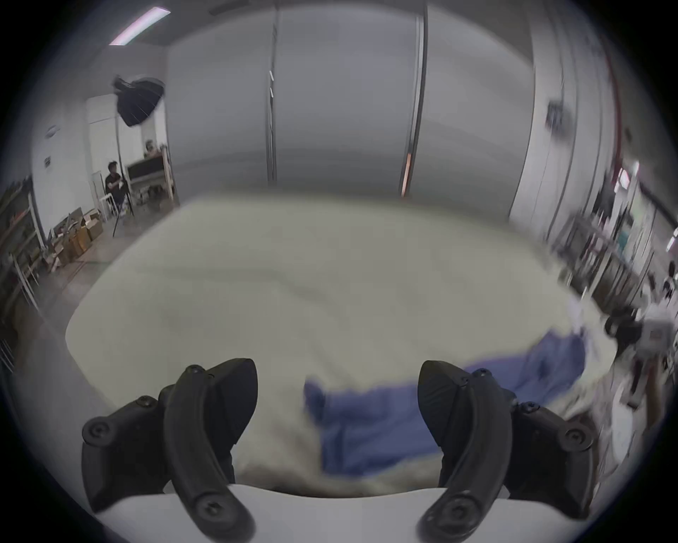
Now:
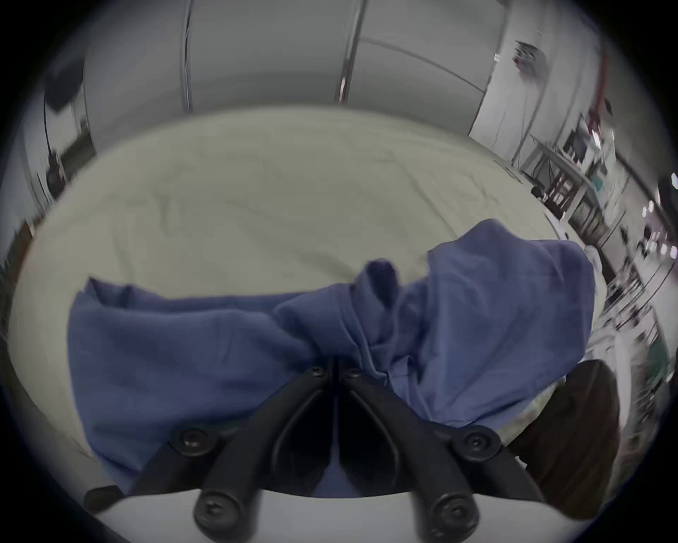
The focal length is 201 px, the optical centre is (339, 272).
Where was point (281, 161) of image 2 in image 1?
[415, 290]
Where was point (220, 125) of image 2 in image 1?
[347, 231]
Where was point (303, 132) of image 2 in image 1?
[415, 258]
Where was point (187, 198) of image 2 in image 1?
[369, 309]
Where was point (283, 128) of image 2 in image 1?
[400, 251]
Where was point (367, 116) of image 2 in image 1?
[444, 235]
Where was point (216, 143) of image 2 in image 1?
[360, 257]
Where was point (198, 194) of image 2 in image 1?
[376, 308]
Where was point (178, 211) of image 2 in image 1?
[368, 318]
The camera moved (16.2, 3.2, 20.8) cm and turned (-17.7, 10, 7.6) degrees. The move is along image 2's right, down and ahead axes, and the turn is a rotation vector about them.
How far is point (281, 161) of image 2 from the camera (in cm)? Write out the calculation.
Same point in image 1: (415, 290)
Lens distortion: too large to triangulate
Depth ≈ 22.5 cm
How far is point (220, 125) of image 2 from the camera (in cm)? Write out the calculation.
Same point in image 1: (347, 231)
Lens distortion: too large to triangulate
Depth ≈ 31.7 cm
